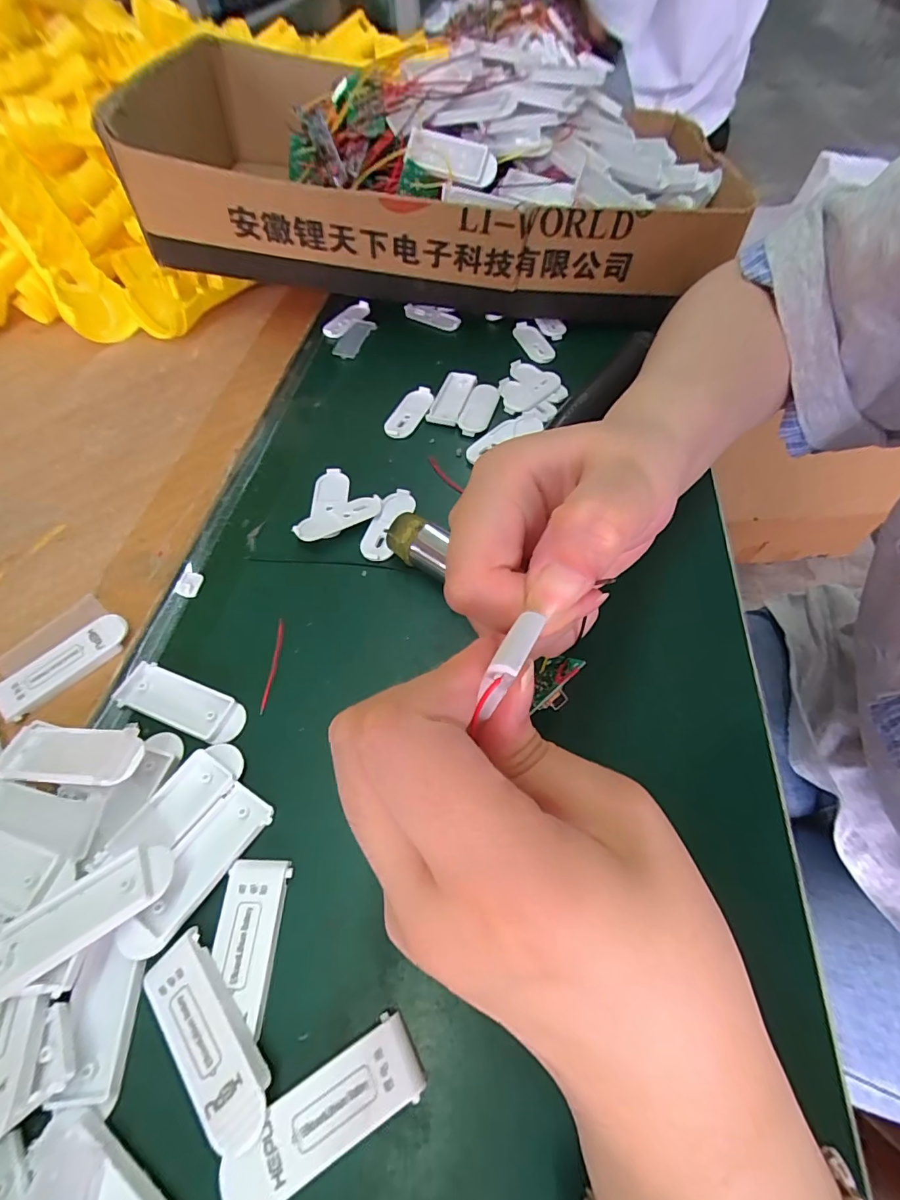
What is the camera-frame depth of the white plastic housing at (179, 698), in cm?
20.6
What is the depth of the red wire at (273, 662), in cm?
22.0
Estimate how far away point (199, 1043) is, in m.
0.14
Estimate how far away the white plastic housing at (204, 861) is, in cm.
17.0
